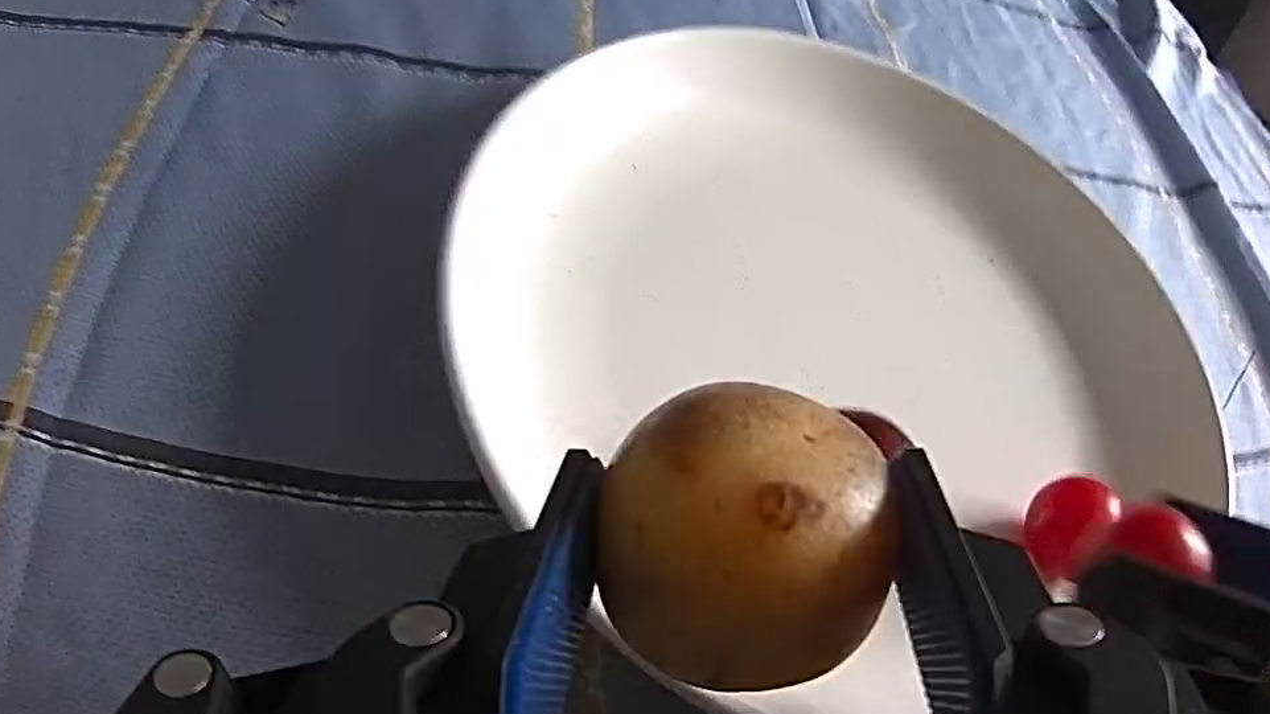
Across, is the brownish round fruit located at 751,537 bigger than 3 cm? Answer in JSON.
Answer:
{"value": true}
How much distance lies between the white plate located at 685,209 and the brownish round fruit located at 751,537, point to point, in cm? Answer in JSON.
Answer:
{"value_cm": 17.9}
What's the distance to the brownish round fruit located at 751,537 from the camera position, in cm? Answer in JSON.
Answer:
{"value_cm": 9.7}
